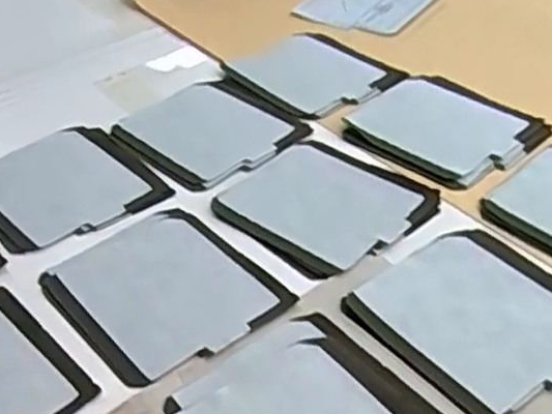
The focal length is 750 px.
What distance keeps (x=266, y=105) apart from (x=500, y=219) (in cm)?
24.7

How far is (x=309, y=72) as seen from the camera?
2.428ft

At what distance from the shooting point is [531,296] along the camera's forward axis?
1.714 ft

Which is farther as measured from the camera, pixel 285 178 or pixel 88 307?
pixel 285 178

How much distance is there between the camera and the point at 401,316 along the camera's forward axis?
51.3 cm

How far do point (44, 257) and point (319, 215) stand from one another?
0.691ft

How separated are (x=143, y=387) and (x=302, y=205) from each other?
0.197 m

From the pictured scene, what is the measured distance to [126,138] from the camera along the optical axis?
26.54 inches

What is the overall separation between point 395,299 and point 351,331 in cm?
4.2

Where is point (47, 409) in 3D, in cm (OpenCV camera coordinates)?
(-14.0, 12.4, 44.9)

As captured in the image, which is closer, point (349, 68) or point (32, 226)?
point (32, 226)

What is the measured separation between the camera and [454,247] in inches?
22.18

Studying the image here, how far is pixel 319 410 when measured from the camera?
444 mm

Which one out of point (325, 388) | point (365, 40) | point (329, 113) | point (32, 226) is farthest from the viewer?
point (365, 40)

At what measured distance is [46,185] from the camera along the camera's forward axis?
607 millimetres

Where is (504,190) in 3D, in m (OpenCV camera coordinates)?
(0.183, -0.013, 0.611)

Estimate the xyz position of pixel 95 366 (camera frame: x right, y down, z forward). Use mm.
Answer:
(-117, 104, 477)

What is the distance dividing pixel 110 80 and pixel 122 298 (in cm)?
31.5

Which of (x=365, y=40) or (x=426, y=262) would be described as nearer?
(x=426, y=262)

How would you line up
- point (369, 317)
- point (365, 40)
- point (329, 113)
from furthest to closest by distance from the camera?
point (365, 40) → point (329, 113) → point (369, 317)

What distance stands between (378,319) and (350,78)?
0.298 m

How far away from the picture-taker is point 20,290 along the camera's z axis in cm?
53.0

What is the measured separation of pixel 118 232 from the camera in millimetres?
578
